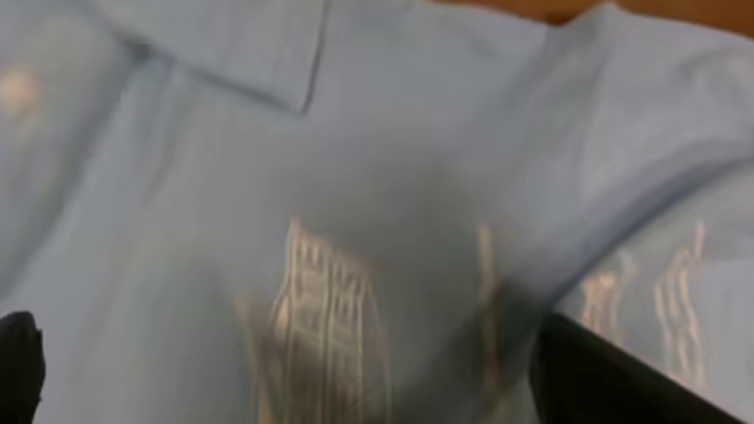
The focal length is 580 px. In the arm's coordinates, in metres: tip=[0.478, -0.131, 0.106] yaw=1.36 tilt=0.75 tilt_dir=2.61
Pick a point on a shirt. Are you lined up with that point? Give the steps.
Shirt: at (119, 116)
Going straight down, the gripper lands at: (193, 310)
Gap right in the image: about -0.030 m
Gap up in the image: about 0.068 m
Image right, in the arm's axes = (cos(yaw), sin(yaw)) = (cos(1.36), sin(1.36)) = (0.209, 0.978)
Image up, in the arm's axes = (-sin(yaw), cos(yaw)) = (-0.978, 0.209)
Move = gap right * image right + gap up * image up = -0.030 * (0.209, 0.978) + 0.068 * (-0.978, 0.209) = (-0.073, -0.015) m
Goal = tip + move = (0.478, -0.131) + (-0.073, -0.015) = (0.405, -0.146) m
Length of the move = sqrt((-0.073)^2 + (-0.015)^2) = 0.075 m
Lined up (within 0.02 m)? 0.075 >= 0.02, so no
